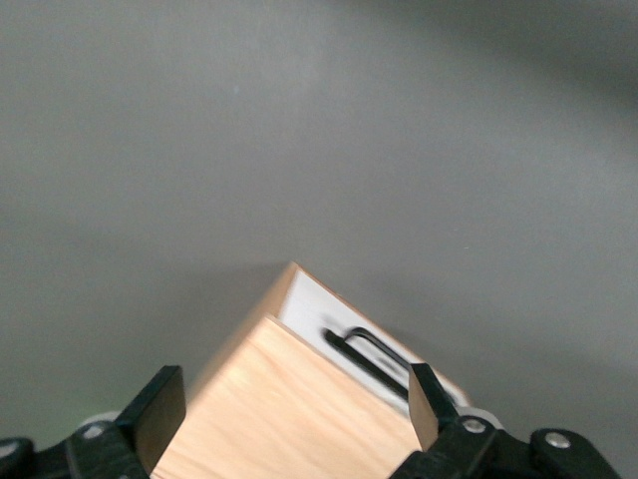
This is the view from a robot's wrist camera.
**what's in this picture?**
a light wooden box with a white front and a black handle sits on a plain grey surface, with two black gripper fingers reaching in from the bottom corners.

**Compute the norm of the vector from the handle at (371, 350) to point (545, 191). Tell me briefly.**
Around 33.4 cm.

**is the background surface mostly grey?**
yes, it's a plain grey surface.

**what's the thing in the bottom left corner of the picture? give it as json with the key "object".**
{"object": "black gripper finger"}

